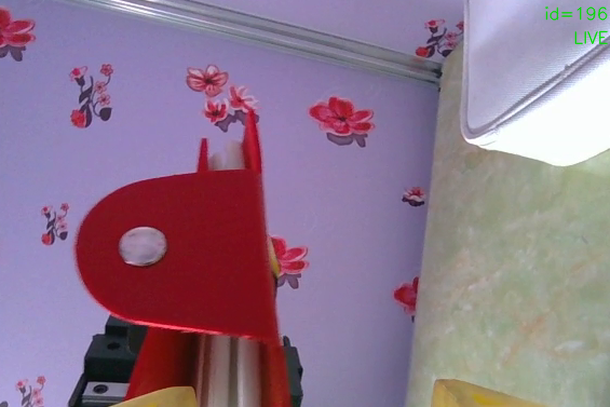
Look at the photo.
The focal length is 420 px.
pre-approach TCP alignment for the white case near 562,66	16.4 centimetres right / 6.1 centimetres up
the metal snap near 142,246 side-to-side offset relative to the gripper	3.8 centimetres left
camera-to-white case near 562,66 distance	27.0 centimetres
